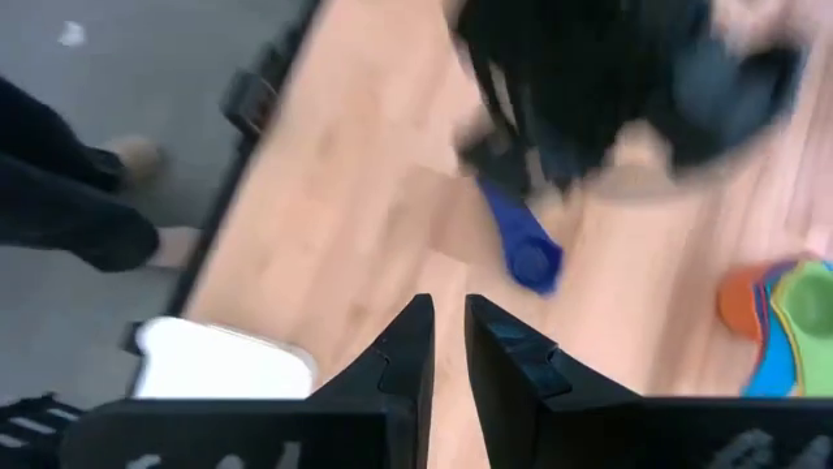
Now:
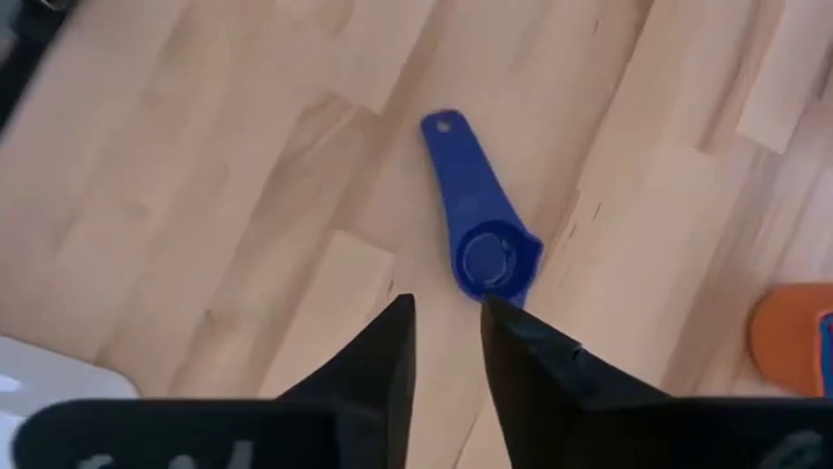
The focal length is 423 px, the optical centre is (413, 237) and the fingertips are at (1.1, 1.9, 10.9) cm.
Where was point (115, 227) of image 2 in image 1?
[294, 258]
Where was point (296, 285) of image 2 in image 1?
[406, 286]
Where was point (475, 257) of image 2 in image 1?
[521, 260]
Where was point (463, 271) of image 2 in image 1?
[514, 270]
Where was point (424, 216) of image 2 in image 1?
[487, 237]
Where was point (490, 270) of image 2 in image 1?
[531, 268]
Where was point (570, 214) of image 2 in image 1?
[580, 229]
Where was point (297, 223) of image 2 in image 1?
[404, 247]
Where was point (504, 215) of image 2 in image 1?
[537, 233]
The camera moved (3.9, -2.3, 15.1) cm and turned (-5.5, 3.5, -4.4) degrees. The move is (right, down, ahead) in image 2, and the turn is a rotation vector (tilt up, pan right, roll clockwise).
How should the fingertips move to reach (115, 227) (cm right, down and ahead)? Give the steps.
In image 1: (294, 258)
Lens distortion: small
Without the rotation = (294, 258) rotated by (5.5, -3.5, 4.4) degrees = (266, 207)
Parallax in x = 266 - 115 = 151 px
Pixels from centre = 266 - 413 = -147 px
Depth = (focal length * move right - pixels from centre * move ahead) / parallax = (423 * 3.9 - (-147) * 15.1) / 151 = (1649.7 - (-2219.7)) / 151 = 3869.4 / 151 = 25.6 cm
Right of the camera ~ -18.3 cm
Down from the camera ~ -0.6 cm
From the fingertips = (right, down, depth) - fingertips = (-18.3, -0.6, 25.6) - (1.1, 1.9, 10.9) = (-19.4, -2.5, 14.7) cm
Between the fingers? no
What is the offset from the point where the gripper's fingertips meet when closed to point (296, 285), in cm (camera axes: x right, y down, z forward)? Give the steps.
In image 1: (406, 286)
Lens distortion: small
Without the rotation = (406, 286) rotated by (5.5, -3.5, 4.4) degrees = (378, 244)
Parallax in x = 378 - 296 = 82 px
Pixels from centre = 378 - 413 = -35 px
Depth = (focal length * move right - pixels from centre * move ahead) / parallax = (423 * 3.9 - (-35) * 15.1) / 82 = (1649.7 - (-528.5)) / 82 = 2178.2 / 82 = 26.6 cm
Right of the camera = (x - centre x) * depth / focal length = (296 - 413) * 26.6 / 423 = -7.4 cm
Down from the camera = (y - centre y) * depth / focal length = (285 - 237) * 26.6 / 423 = 3.0 cm
From the fingertips = (right, down, depth) - fingertips = (-7.4, 3.0, 26.6) - (1.1, 1.9, 10.9) = (-8.5, 1.1, 15.7) cm
Between the fingers? no
